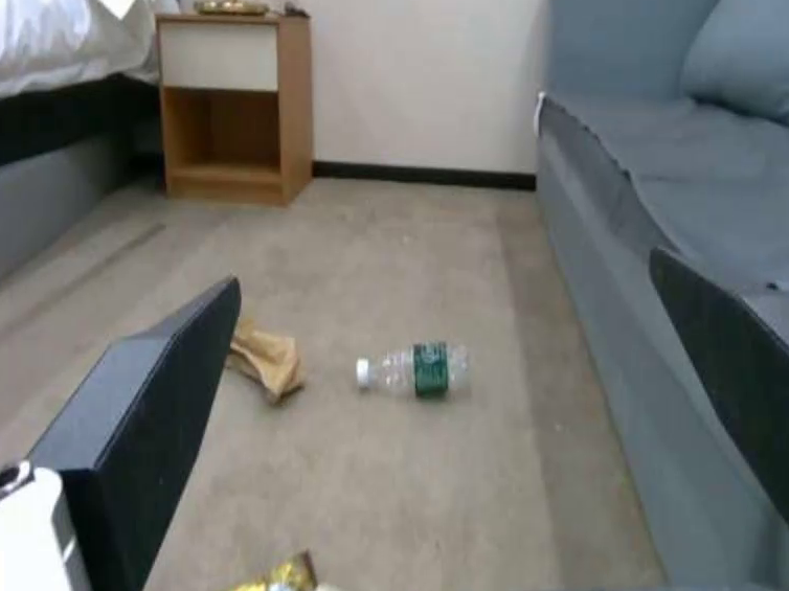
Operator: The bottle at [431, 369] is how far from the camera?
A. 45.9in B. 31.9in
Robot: B
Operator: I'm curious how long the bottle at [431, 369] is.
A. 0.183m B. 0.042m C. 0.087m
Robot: A
